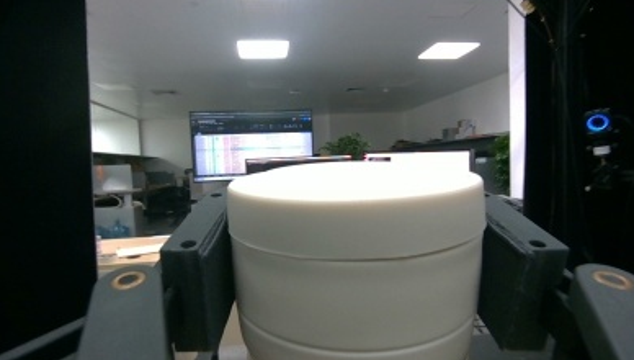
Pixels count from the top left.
1. Is it more than 13 centimetres from the camera to pixel [396, 264]? (Y/N)
N
2. Pixel [569, 15] nearer to the lens than pixel [133, 126]? (Y/N)
Y
3. depth from camera for pixel [473, 13]
[centimetres] Leave out the unit.
296.6
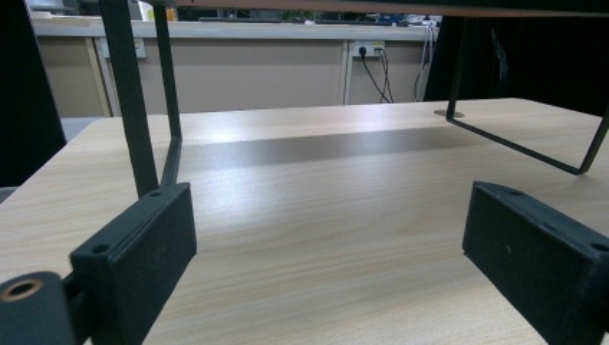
4. Is it more than 30 centimetres from the camera to pixel [339, 305]? (Y/N)
N
5. Pixel [164, 319] nearer to the lens than pixel [329, 78]? (Y/N)
Y
6. depth from camera for pixel [526, 135]
[centimetres] Leave out the unit.
38.3
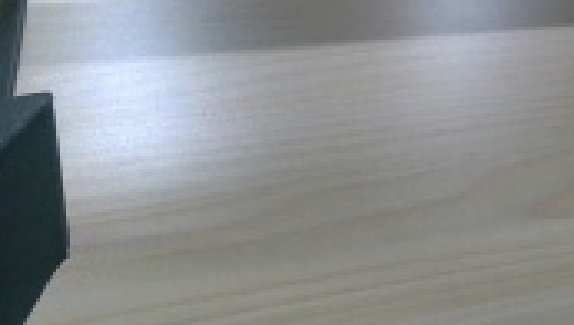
7. Is it more than 40 centimetres from the camera to pixel [217, 154]? (Y/N)
N
8. Pixel [456, 253] nearer to the lens than pixel [210, 71]? (Y/N)
Y
9. depth from camera for pixel [529, 220]
[centimetres] Leave out the unit.
18.8
